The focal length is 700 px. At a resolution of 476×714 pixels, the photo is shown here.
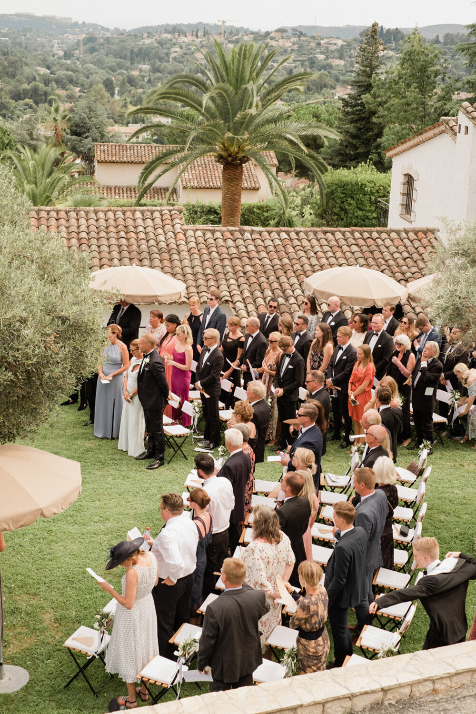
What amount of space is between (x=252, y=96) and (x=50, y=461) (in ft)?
55.2

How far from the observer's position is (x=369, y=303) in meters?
12.5

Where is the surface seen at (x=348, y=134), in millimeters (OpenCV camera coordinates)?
(7808, -15701, 49438)

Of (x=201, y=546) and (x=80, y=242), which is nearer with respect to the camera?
(x=201, y=546)

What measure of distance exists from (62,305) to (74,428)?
21.8 feet

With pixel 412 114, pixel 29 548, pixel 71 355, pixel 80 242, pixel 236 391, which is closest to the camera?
pixel 71 355

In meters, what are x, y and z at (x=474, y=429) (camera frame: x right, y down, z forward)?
(4.10, 1.26, 12.14)

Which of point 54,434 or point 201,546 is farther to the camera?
point 54,434

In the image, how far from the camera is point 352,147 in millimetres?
49125

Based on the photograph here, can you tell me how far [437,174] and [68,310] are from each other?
19.4m

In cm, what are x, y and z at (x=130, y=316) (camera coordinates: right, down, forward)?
(-194, -72, 1260)

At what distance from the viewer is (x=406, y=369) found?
11469 mm

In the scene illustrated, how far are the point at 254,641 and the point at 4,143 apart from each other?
4948 cm

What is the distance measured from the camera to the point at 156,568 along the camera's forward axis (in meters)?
5.82

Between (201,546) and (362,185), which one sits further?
(362,185)

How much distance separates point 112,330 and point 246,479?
4402mm

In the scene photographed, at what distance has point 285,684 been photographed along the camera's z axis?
4.84 meters

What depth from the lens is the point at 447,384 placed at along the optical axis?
12.2 meters

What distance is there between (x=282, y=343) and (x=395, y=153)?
1892cm

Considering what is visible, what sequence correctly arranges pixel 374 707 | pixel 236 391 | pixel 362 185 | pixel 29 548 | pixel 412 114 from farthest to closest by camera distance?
pixel 412 114
pixel 362 185
pixel 236 391
pixel 29 548
pixel 374 707

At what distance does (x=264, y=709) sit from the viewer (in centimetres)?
449

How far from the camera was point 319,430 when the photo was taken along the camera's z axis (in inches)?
333

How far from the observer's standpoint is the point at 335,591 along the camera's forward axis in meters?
6.16
